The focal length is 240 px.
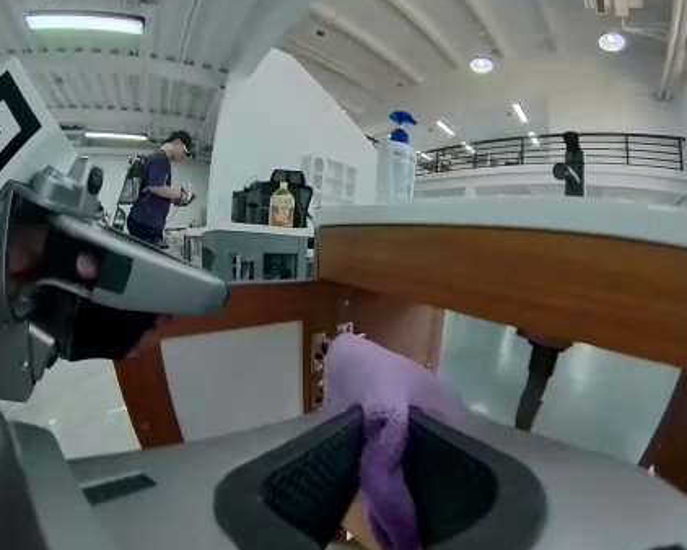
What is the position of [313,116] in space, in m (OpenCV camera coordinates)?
(-0.581, -2.685, 3.848)

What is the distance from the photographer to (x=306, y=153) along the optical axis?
12.572 feet

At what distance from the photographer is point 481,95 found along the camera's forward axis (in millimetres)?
5652

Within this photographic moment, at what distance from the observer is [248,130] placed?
3.000m

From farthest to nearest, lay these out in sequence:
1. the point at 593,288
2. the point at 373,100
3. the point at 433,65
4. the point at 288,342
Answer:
the point at 373,100, the point at 433,65, the point at 288,342, the point at 593,288

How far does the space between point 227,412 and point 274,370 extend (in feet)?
0.268

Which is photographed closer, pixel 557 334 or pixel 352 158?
pixel 557 334

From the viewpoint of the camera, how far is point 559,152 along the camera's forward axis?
13.380 ft

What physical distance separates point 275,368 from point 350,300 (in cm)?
15.7

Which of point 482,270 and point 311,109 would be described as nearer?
point 482,270

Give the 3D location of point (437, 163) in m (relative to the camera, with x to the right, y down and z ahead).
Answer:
(2.841, -3.576, 7.025)

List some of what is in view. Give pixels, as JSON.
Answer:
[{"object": "cloth", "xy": [375, 417]}]

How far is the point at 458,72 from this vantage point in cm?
557.3

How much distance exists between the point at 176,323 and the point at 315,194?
13.282 feet

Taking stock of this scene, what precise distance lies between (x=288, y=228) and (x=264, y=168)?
2.711 meters

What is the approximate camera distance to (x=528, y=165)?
4.513 metres

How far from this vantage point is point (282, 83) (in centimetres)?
332.8

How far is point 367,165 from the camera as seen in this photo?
15.623 ft
